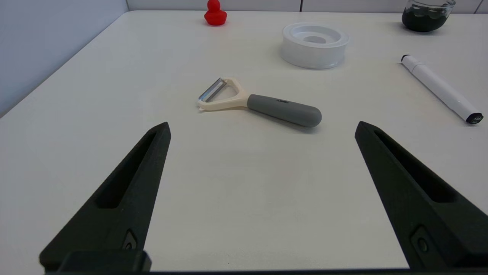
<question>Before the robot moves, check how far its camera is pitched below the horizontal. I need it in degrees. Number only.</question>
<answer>43</answer>
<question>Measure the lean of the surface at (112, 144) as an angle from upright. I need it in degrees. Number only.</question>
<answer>90</answer>
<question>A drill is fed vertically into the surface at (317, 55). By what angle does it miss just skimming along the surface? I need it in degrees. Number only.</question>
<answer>5</answer>
